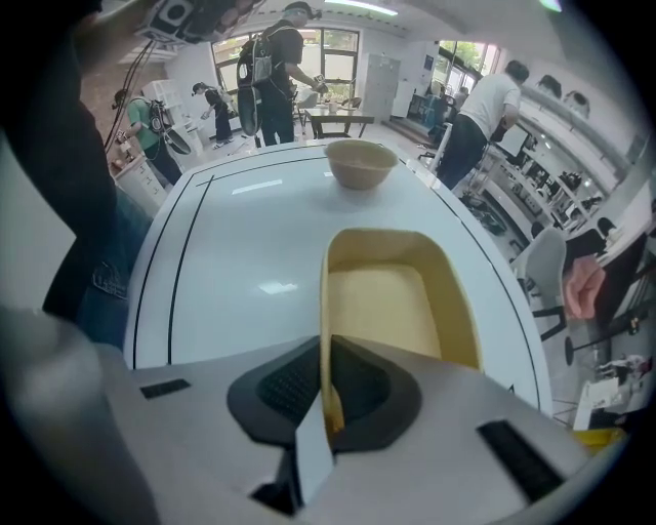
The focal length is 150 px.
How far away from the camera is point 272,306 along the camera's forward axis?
139mm

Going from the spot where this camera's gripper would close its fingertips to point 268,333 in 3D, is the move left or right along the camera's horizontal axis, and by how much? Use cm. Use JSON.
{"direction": "left", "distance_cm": 4.5}

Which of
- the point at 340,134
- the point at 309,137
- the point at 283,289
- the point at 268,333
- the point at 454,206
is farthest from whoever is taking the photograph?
the point at 309,137

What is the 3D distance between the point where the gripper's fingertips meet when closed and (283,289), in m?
0.058

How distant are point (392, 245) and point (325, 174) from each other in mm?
191

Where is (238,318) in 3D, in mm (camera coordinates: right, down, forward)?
(-84, 58, 131)

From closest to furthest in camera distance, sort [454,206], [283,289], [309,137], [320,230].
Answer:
[283,289]
[320,230]
[454,206]
[309,137]

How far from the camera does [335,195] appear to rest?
0.224 meters

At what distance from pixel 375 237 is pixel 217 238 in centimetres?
19.6

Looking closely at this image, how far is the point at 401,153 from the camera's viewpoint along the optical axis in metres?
0.330

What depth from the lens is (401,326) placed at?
12.4 centimetres

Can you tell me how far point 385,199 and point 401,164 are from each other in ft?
0.506

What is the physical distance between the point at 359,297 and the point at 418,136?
4247mm

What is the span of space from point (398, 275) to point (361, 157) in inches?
8.99

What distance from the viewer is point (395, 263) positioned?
0.479 feet

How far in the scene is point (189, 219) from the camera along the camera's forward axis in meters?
0.201

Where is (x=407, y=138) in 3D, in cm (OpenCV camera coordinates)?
(178.8, -262.6, 266.4)

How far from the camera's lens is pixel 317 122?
1158 millimetres

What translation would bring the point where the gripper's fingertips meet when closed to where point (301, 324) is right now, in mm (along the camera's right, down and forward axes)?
(-15, 6, 24)

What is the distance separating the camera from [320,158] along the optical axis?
29.4 cm

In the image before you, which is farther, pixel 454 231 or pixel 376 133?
pixel 376 133

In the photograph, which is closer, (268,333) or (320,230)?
(268,333)

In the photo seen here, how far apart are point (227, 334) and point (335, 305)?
0.107 metres

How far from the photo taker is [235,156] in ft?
1.043

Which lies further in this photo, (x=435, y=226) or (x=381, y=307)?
(x=435, y=226)

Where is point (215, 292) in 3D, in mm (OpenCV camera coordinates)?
(-119, 37, 143)
